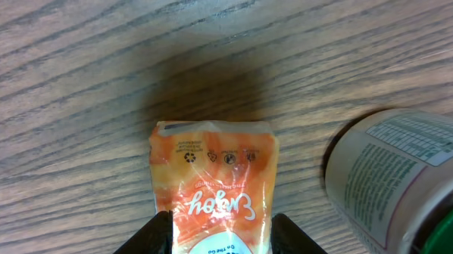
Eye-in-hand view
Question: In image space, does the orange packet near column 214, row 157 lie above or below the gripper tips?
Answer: In the frame, the orange packet near column 214, row 157 is above the gripper tips.

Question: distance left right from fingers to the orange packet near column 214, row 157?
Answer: Probably 3 millimeters left.

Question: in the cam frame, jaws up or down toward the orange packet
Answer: Nudge it up.

